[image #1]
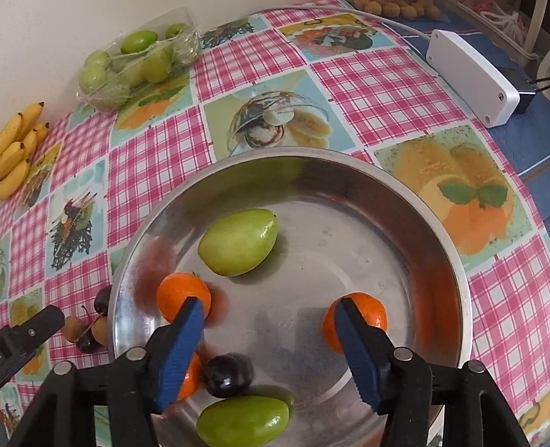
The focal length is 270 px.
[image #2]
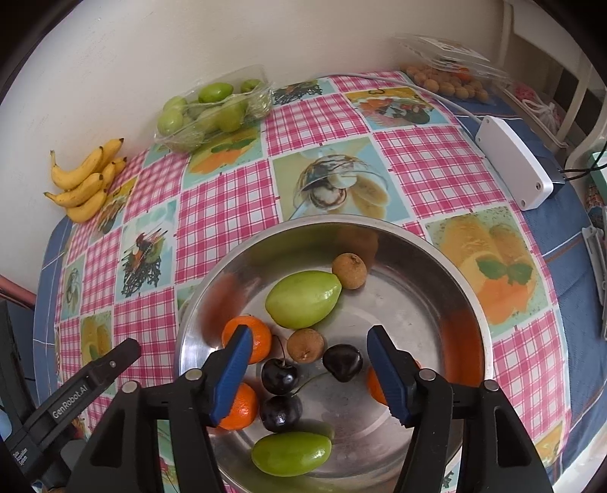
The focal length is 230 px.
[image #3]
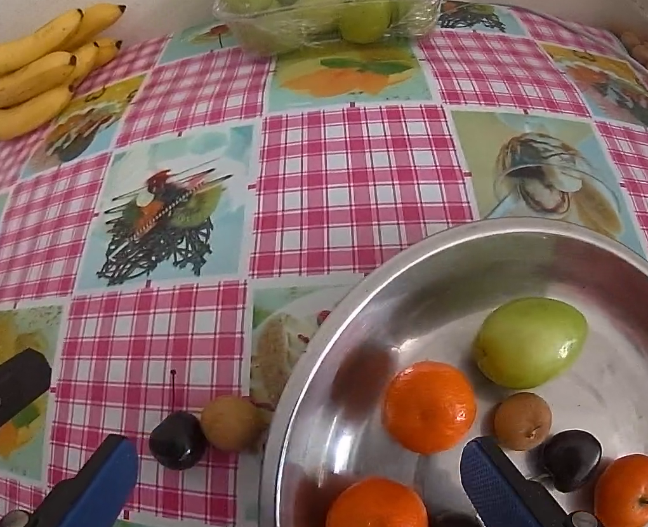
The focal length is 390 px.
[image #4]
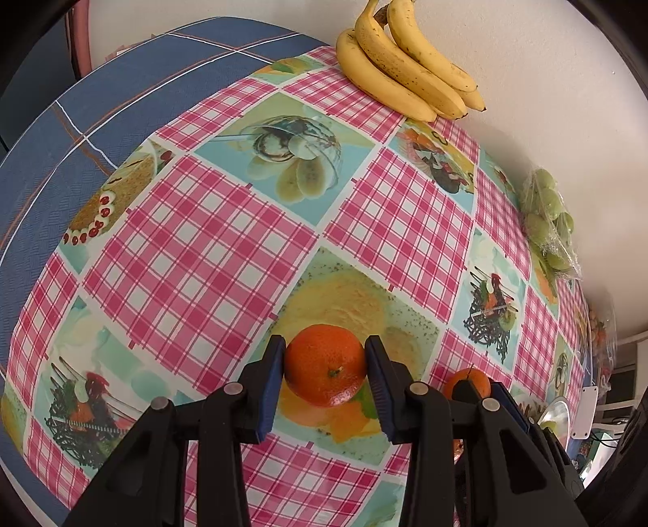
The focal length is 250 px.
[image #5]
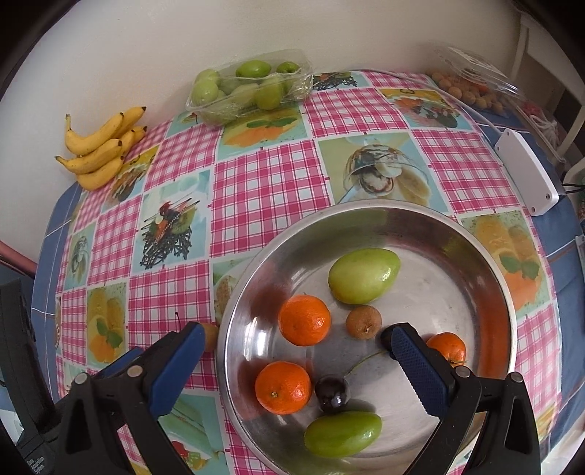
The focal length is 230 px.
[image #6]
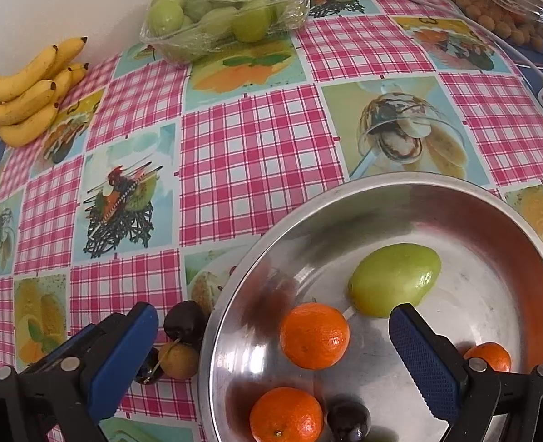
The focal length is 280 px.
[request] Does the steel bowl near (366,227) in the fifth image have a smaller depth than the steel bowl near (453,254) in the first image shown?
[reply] nope
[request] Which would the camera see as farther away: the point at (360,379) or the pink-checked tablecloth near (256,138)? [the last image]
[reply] the pink-checked tablecloth near (256,138)
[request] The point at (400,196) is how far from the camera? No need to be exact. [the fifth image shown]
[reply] 0.20 m
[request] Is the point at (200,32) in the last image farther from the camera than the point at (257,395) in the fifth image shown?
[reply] yep
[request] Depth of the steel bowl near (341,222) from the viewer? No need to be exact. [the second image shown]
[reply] 0.17 m
